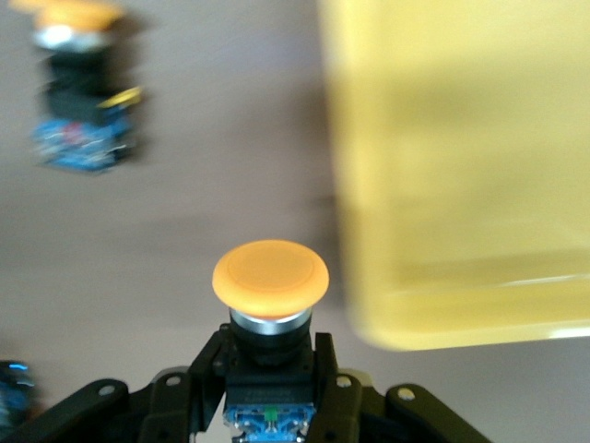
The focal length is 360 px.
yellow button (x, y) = (270, 276)
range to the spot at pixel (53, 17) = 0.165 metres.
